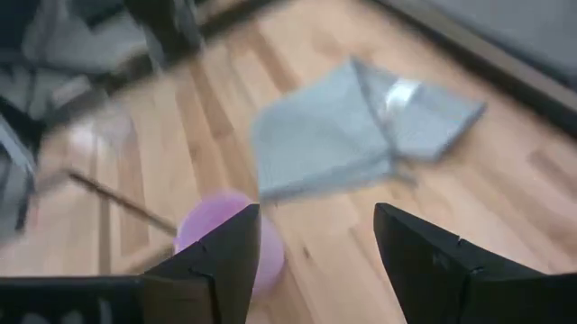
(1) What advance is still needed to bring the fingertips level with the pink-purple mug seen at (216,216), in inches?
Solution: 6.1 inches.
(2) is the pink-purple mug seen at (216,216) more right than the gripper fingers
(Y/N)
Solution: N.
